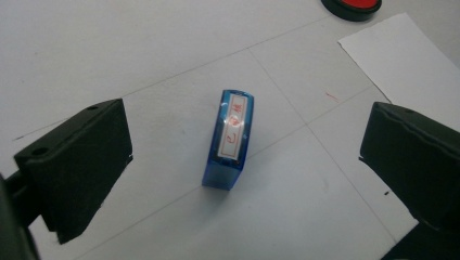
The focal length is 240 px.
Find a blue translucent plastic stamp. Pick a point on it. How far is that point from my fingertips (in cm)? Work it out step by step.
Where the fingertips would meet: at (240, 119), depth ≈ 10.8 cm
Blue translucent plastic stamp: at (232, 129), depth ≈ 12.4 cm
Forward = object depth - fingertip depth = 12.4 - 10.8 = 1.6 cm
Right of the fingertips ≈ -0.3 cm
Down from the fingertips ≈ 0.4 cm
Straight-line distance = sqrt(forward^2 + right^2 + down^2) = sqrt(1.6^2 + (-0.3)^2 + 0.4^2) = 1.7 cm
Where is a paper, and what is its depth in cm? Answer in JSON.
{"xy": [414, 74], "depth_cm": 24.1}
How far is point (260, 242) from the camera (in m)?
0.155
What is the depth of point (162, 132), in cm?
17.7
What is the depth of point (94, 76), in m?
0.189
